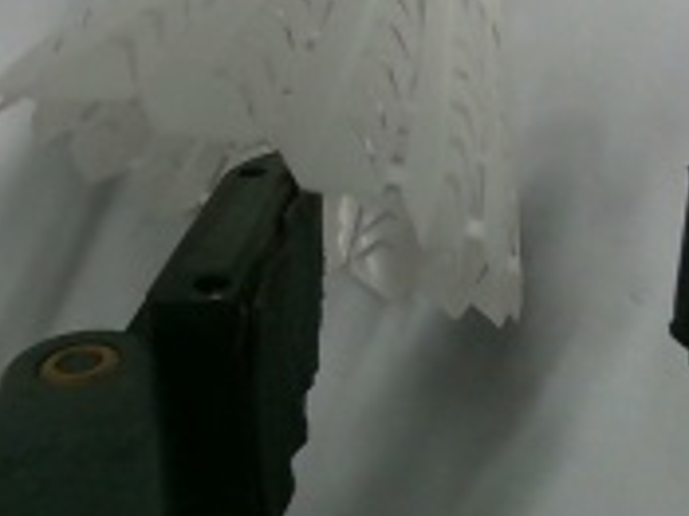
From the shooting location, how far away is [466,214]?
0.09 metres

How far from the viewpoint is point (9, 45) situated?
134 mm

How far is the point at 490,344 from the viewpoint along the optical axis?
136 mm

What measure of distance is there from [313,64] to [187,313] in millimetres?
27

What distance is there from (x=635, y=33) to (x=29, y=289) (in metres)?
0.10

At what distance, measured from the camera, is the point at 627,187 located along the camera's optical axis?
0.13 metres

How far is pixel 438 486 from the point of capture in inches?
5.49

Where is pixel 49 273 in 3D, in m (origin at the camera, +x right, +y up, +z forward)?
(-0.046, -0.002, 0.138)

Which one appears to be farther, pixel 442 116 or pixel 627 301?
pixel 627 301

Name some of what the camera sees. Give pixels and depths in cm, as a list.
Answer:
- shuttlecock [352,45]: 8.5 cm

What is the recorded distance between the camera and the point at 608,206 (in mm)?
131

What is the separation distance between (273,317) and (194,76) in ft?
0.08

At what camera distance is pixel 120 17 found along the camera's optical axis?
88 mm

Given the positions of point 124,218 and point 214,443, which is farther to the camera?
point 124,218

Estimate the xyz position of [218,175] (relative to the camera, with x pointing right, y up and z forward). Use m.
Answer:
(-0.019, 0.013, 0.133)

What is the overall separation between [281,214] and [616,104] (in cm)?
6.6

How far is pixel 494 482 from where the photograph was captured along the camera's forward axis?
0.14m
